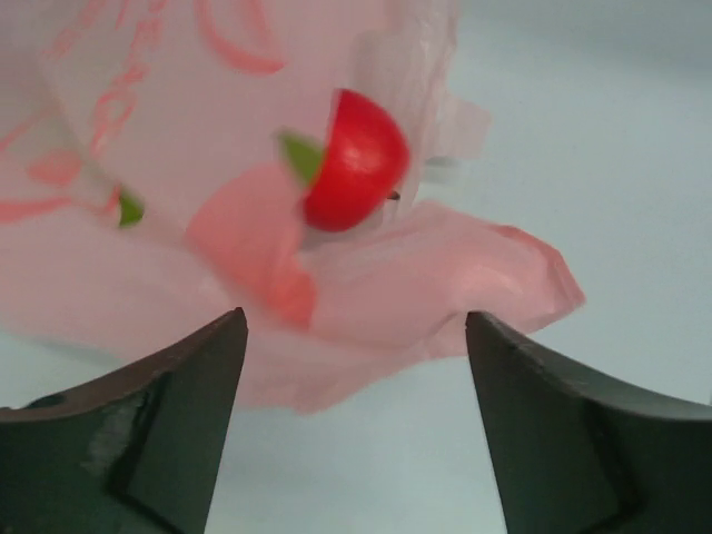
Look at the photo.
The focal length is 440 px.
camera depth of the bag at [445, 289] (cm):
26.9
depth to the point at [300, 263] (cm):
27.5
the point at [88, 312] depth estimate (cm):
27.9
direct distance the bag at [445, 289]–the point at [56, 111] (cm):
27.9
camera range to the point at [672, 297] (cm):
28.8
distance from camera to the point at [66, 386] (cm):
27.6
